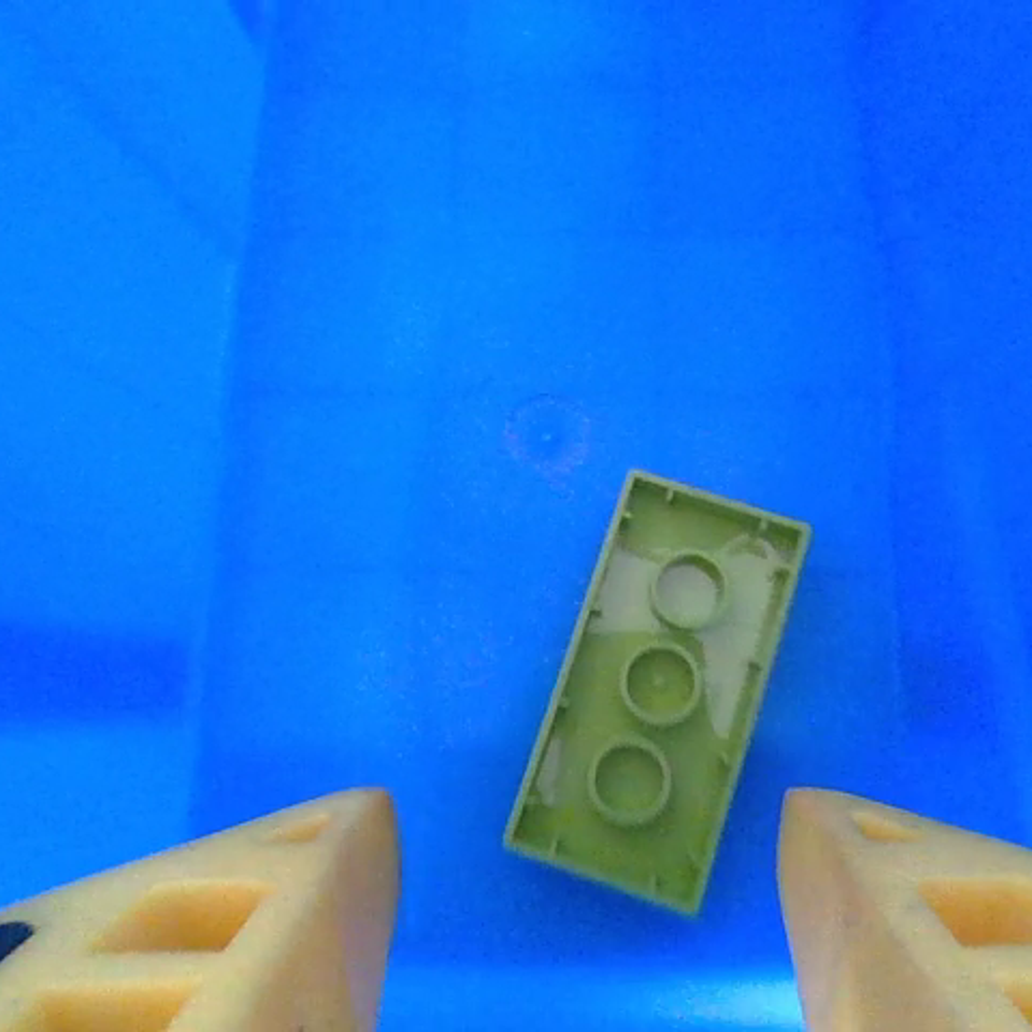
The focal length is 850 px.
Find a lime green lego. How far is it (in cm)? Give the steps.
Location: (637, 762)
Edges: (599, 879), (719, 498)
Apparent size = sqrt((719 - 599)^2 + (879 - 498)^2) = 399 px
Actual size ≈ 6.3 cm
Distance from the camera = focal length * actual size / apparent size = 850 * 6.3 / 399 = 13.4 cm
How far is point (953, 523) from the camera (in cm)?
12.9
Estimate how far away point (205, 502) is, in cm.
15.3
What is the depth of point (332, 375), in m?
0.162
